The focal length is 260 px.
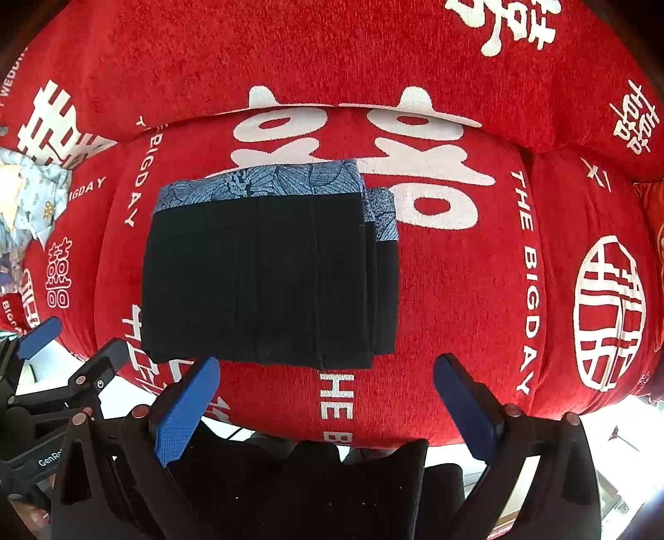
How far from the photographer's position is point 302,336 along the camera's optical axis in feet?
0.70

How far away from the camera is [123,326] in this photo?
327 mm

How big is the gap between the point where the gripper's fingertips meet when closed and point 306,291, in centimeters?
9.8

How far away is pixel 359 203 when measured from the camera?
0.718 ft

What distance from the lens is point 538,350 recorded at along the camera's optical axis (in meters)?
0.26

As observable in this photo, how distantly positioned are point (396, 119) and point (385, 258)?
0.22m

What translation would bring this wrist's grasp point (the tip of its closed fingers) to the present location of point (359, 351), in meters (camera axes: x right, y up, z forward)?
(0.027, -0.022, 0.078)

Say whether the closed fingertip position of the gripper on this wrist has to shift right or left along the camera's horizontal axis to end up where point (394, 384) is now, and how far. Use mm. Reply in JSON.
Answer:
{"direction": "right", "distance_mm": 78}

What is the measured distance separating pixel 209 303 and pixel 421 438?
30.8 cm

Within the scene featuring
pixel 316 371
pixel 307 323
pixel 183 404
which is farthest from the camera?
pixel 316 371

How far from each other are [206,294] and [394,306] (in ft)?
0.60

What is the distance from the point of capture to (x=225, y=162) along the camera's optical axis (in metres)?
0.32

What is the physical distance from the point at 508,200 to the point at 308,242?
0.29 metres

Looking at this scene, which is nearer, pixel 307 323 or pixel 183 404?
pixel 183 404

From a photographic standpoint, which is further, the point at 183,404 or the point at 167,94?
the point at 167,94

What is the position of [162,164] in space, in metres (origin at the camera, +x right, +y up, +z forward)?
(-0.278, 0.198, 0.340)

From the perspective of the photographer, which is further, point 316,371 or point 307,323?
point 316,371

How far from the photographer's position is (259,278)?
0.23 metres

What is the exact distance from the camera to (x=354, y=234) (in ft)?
0.73

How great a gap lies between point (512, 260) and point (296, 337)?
0.929ft

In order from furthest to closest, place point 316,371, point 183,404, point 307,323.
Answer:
point 316,371 > point 307,323 > point 183,404

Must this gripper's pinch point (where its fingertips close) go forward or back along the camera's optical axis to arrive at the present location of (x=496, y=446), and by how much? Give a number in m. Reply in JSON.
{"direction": "back", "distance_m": 0.073}

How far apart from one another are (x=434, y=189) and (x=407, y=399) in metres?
0.26

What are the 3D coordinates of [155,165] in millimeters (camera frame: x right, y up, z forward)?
(-299, 202, 343)

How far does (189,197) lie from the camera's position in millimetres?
233

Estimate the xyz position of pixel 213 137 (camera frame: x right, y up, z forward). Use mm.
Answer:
(-174, 223, 326)

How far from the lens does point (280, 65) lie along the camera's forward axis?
0.754 ft
